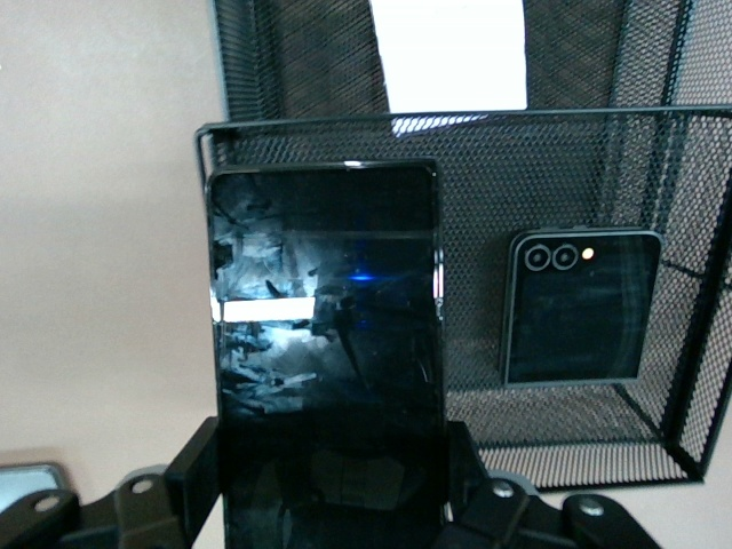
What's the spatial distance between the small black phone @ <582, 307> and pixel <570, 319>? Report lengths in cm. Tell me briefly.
The distance is about 0.9 cm.
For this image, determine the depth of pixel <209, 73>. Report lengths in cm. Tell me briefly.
Pixel <209, 73> sits about 30.3 cm away.
